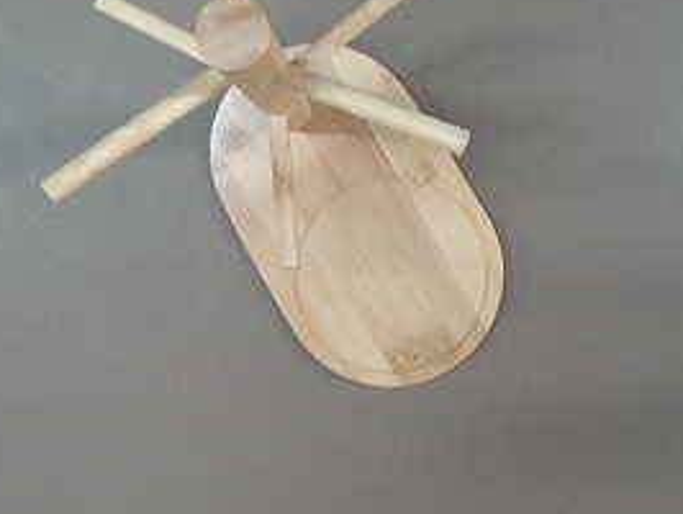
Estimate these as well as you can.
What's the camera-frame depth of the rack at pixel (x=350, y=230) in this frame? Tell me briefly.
Roughly 61.5 cm.
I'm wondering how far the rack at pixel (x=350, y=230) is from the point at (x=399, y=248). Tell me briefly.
3.2 cm or so.
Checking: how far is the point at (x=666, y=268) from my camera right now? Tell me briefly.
62.3 cm from the camera.
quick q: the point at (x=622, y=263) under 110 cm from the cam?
Yes
